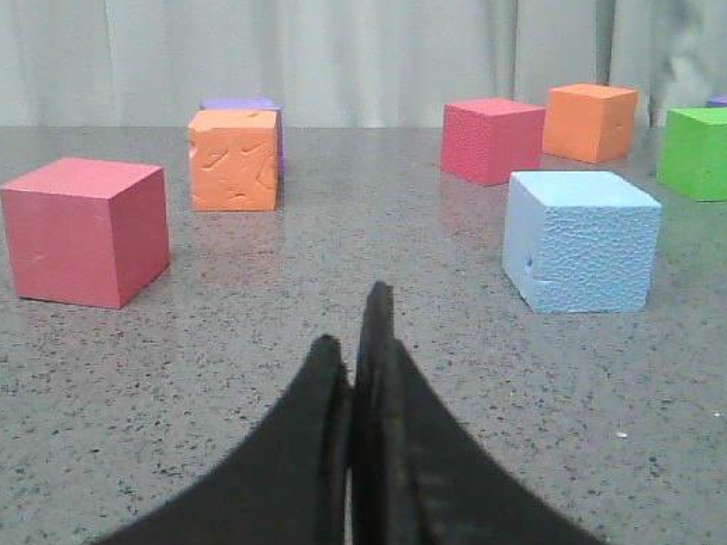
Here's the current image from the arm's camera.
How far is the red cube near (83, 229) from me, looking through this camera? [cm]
~34.7cm
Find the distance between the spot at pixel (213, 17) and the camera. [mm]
~729mm
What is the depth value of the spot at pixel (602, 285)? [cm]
~35.9cm
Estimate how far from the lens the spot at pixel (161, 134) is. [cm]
~73.8cm
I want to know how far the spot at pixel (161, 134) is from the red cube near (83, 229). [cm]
~41.8cm
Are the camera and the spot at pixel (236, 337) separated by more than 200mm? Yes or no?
yes
